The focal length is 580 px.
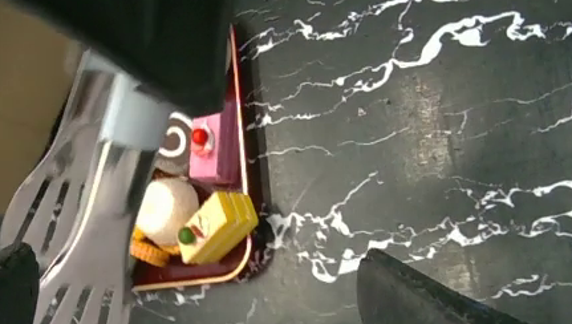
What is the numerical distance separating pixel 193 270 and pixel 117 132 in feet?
1.066

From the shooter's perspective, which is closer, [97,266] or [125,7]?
[125,7]

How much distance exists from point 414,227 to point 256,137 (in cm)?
15.0

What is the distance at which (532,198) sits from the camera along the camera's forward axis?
1.282 ft

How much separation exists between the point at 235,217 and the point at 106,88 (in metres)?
0.258

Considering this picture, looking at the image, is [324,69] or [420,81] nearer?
[420,81]

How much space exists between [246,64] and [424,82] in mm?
155

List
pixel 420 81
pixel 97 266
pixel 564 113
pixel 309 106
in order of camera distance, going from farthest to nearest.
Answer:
1. pixel 309 106
2. pixel 420 81
3. pixel 564 113
4. pixel 97 266

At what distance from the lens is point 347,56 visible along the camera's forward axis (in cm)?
46.8

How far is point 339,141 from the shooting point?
1.499ft

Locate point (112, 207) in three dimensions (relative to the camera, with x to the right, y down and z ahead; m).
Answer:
(-0.058, 0.015, 0.184)

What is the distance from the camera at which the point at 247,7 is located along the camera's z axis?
520 mm

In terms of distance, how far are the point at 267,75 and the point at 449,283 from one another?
0.222 m

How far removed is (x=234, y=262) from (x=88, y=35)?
34.5 centimetres

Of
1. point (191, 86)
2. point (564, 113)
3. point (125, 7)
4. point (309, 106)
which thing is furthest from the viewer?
point (309, 106)

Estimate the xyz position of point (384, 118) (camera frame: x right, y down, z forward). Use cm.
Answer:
(7.1, -3.2, 44.5)

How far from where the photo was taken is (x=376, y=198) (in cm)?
43.5

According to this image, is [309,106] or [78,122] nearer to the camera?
[78,122]

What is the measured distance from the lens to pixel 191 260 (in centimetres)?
44.8

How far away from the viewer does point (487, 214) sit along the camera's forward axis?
40.0 cm

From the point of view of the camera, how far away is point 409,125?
0.435 meters

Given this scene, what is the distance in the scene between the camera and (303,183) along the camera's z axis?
0.462 meters

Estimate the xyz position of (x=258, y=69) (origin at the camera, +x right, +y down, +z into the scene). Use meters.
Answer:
(-0.026, -0.079, 0.503)
